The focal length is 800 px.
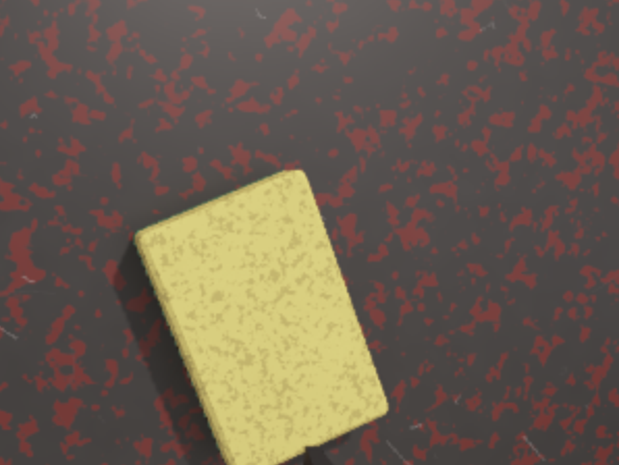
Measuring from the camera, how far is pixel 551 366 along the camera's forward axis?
0.369 meters

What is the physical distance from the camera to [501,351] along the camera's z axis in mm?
360

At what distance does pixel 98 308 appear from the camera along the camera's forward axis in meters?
0.299

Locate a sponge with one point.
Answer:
(262,320)

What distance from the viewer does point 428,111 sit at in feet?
1.117

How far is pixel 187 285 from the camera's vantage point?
286 mm

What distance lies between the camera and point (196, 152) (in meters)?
0.309

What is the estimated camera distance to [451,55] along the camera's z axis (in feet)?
1.123

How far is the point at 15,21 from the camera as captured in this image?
28.3cm

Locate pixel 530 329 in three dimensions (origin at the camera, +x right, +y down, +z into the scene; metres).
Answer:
(0.094, 0.043, 0.364)

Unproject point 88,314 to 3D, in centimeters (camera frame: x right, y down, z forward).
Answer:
(-8.5, 3.2, 29.8)
